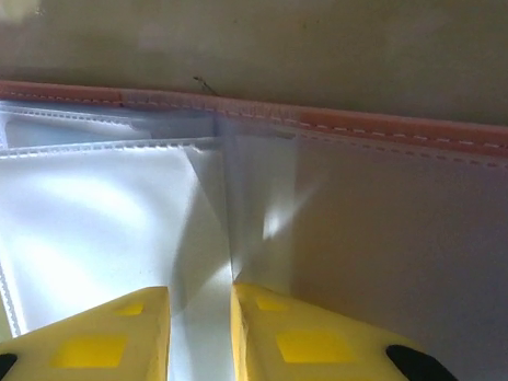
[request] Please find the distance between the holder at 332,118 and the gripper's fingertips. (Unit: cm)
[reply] It measures 4.9 cm.
